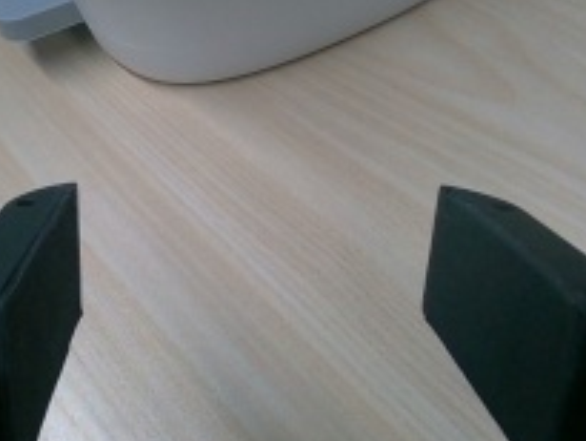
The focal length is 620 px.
- Point x=578, y=425 or point x=164, y=199, which one's closer?
- point x=578, y=425
- How far off is point x=224, y=178 from whoever took this picture?
- about 0.204 m
- Tell me the distance from the camera to point x=510, y=115.
- about 0.208 m
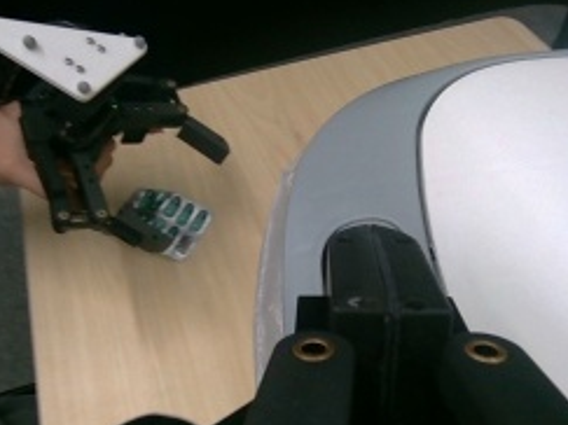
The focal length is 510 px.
- Point x=508, y=349 or point x=176, y=330, which one's closer?
- point x=508, y=349
- How far off is point x=274, y=136 from whoever took this picture?
- about 0.511 m
- Tell me the distance from the camera to point x=157, y=190.
- about 0.460 m
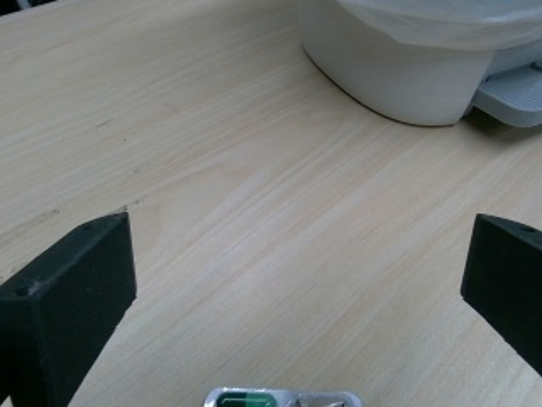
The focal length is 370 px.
- Point x=358, y=321 or point x=94, y=345, which one's closer?
- point x=94, y=345
- How far off is point x=387, y=384 from whoever took this picture?
- about 0.140 m
- Tell me the distance from the camera to point x=236, y=316.
- about 0.158 m
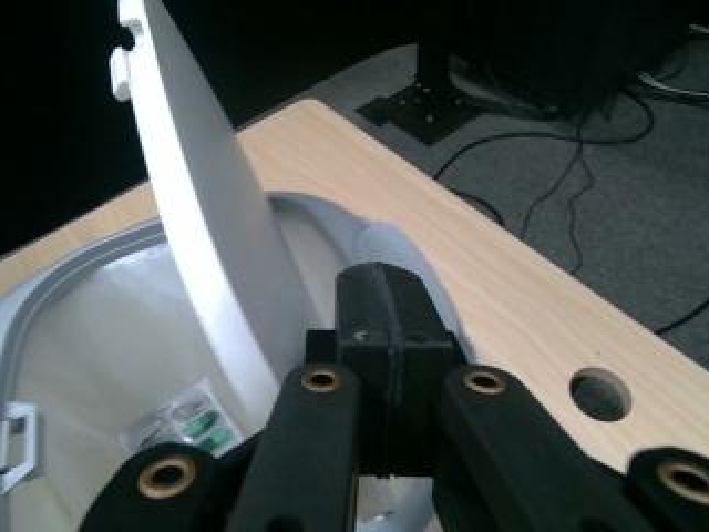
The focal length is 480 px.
- Point x=251, y=29 or point x=426, y=253, which one's closer?
- point x=426, y=253
- How far off is point x=291, y=67 from whoever took this picture?
- about 1.532 m
- Tell me the distance from the camera to point x=196, y=324.
- about 0.273 m
